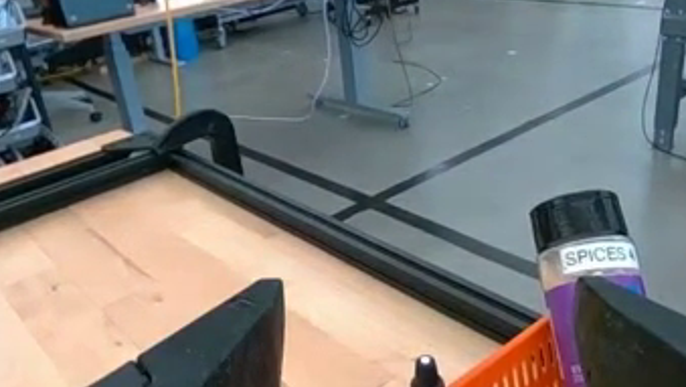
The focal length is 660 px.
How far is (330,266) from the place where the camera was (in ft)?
1.643

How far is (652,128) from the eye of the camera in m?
2.732

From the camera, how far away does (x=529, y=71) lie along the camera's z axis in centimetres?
363.7

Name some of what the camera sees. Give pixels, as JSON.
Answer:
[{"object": "spice jar", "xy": [561, 317]}]

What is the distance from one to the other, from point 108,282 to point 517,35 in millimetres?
4187

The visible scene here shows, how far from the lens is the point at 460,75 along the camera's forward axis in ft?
12.169

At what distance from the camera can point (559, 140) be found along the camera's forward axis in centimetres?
274.0

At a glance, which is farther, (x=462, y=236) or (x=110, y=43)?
(x=110, y=43)

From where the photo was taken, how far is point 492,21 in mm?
4740

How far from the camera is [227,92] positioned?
12.913 feet

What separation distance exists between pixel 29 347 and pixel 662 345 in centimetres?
46.2

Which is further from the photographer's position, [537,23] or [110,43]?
[537,23]

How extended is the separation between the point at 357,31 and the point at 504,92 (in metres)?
0.850

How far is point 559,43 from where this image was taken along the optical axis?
406.2 centimetres

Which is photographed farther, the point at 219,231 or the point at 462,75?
the point at 462,75

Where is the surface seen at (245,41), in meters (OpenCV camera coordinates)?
(-0.750, -1.178, 5.093)

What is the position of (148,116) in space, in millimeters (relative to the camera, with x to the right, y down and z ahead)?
(-1023, -407, 3482)

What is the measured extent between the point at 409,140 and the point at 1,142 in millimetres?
1621
